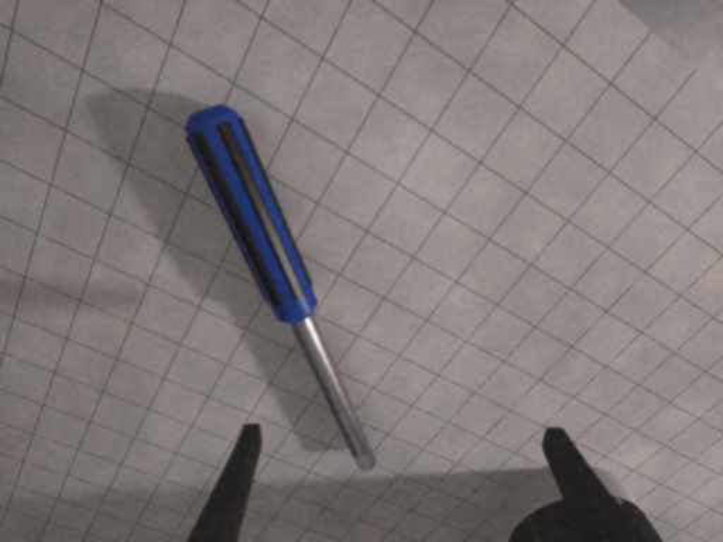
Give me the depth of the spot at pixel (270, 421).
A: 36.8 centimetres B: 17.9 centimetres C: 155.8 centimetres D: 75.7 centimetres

B

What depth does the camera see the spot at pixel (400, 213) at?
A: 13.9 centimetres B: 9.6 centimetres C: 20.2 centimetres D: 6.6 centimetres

A

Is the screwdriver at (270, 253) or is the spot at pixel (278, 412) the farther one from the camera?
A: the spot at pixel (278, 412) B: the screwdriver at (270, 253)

A

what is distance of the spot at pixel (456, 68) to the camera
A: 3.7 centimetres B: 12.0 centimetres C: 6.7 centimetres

B

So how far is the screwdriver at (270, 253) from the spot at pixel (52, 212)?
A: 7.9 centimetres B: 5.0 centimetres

A

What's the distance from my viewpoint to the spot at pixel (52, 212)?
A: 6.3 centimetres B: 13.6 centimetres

B

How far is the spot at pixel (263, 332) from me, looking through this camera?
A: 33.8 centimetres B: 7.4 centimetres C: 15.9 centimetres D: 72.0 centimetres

C

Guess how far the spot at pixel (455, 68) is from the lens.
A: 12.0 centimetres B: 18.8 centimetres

A

